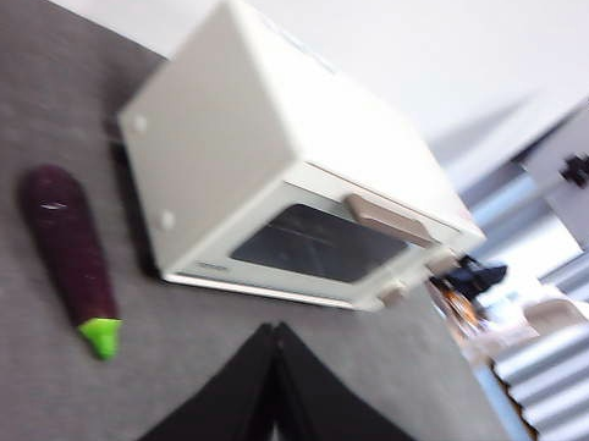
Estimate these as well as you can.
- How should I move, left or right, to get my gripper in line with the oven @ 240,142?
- Left
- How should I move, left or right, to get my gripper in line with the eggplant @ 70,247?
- Left
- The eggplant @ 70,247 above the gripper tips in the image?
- Yes
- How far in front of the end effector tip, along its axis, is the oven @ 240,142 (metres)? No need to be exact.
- 0.34 m
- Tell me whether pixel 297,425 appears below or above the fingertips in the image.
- Below
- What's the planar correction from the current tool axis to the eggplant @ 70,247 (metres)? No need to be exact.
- Left 0.16 m and down 0.09 m
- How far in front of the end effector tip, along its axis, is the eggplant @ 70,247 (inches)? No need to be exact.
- 11 in
